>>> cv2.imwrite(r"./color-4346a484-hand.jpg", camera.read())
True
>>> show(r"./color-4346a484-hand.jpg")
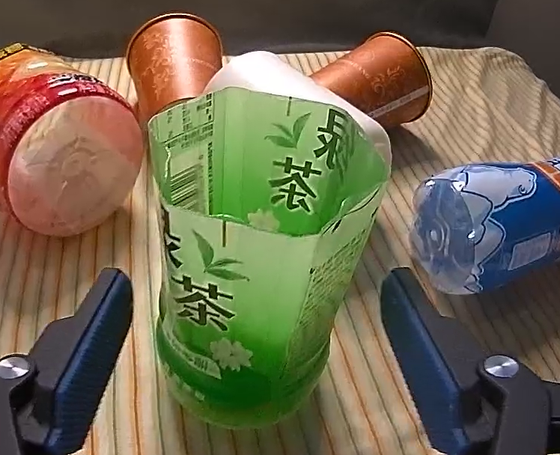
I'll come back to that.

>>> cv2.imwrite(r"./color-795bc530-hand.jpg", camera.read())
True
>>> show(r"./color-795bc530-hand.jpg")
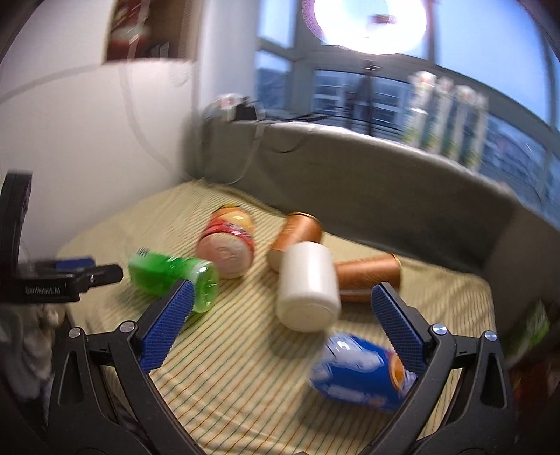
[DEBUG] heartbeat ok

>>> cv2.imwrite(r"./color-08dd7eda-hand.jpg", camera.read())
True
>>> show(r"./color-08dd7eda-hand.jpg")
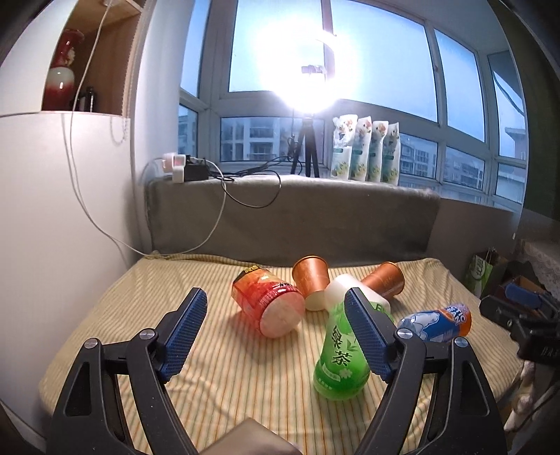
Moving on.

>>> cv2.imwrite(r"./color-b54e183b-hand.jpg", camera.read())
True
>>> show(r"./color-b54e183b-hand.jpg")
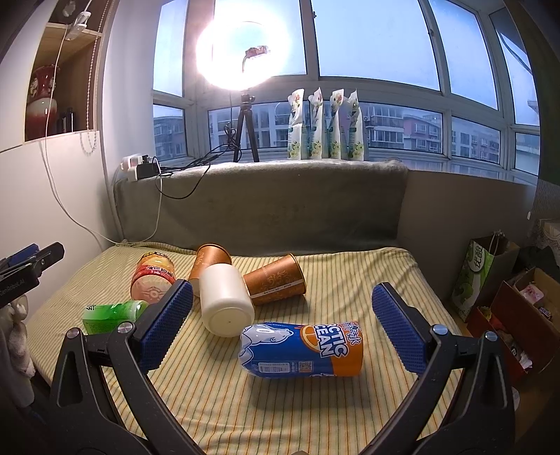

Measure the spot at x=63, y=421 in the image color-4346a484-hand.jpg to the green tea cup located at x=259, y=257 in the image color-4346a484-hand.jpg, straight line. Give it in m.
0.052
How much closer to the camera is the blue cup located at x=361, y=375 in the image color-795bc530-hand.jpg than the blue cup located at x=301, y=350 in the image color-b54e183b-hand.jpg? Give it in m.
0.046
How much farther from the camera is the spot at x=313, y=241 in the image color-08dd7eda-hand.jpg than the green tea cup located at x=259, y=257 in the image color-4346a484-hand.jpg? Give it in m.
0.435
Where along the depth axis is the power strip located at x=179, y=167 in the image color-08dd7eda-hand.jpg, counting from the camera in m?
0.484
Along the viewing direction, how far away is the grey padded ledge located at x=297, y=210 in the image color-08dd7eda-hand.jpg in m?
0.508
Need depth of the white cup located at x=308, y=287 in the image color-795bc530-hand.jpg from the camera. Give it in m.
0.213
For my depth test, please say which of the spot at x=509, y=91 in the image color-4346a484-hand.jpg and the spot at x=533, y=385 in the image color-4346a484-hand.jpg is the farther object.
spot at x=509, y=91 in the image color-4346a484-hand.jpg
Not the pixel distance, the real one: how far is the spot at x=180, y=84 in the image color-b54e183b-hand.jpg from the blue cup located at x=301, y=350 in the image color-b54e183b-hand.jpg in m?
1.385
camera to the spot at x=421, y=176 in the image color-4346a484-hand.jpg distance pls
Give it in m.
0.305
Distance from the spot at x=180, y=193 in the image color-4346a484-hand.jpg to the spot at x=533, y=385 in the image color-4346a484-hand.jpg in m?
0.099
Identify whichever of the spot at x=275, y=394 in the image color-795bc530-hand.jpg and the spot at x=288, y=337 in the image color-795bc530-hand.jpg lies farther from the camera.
spot at x=288, y=337 in the image color-795bc530-hand.jpg
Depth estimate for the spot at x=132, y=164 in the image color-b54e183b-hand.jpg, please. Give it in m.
0.514
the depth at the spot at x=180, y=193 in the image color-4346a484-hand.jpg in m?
0.125
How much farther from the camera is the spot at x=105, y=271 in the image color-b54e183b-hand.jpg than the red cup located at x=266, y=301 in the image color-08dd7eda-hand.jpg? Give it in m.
0.134
